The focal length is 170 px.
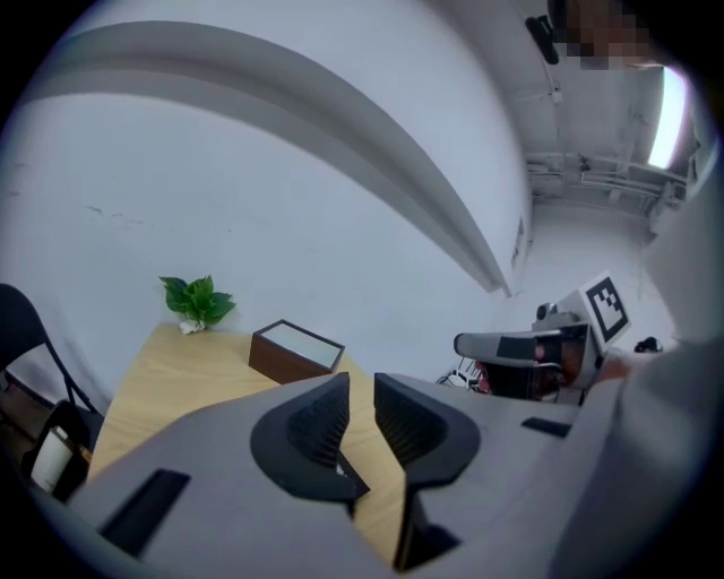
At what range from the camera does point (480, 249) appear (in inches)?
44.86

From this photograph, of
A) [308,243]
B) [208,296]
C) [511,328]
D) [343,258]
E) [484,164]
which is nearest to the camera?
[208,296]

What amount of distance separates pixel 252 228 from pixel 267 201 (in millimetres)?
93

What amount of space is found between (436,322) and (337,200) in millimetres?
1013

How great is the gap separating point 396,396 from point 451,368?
2.026 meters

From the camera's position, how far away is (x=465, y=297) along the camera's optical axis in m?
1.342

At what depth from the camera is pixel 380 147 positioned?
545 mm

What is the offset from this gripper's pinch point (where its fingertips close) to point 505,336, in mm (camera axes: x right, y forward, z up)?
(128, 23, 9)

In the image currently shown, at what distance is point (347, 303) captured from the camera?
2.289 feet

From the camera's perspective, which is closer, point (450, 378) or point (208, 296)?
point (208, 296)

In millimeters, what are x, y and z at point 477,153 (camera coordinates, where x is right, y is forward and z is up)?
(647, 695, 771)

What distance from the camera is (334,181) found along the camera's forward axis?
52.9cm

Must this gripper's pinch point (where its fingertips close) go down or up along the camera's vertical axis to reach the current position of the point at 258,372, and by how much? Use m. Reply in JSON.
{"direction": "down", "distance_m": 0.154}

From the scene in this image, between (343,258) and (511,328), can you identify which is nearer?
(343,258)

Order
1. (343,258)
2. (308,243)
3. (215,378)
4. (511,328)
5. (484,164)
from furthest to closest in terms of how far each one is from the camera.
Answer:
1. (511,328)
2. (484,164)
3. (343,258)
4. (308,243)
5. (215,378)

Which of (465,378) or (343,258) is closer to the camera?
(343,258)

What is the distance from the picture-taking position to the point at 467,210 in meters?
0.747

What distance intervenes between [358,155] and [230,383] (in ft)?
2.632

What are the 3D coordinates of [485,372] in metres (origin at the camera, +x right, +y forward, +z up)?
(0.143, 0.162, -0.096)

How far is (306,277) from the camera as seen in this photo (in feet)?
1.881

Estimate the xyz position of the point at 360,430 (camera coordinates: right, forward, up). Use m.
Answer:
(-0.005, 0.314, -0.308)

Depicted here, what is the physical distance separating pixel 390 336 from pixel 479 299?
1231 mm

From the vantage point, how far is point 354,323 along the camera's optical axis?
2.447 ft

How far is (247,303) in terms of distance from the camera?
485mm

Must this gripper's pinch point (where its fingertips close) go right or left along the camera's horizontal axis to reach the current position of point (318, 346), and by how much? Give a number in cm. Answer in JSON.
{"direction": "left", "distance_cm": 13.5}

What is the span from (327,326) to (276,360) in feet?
1.052

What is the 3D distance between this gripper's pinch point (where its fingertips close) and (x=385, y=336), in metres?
0.804
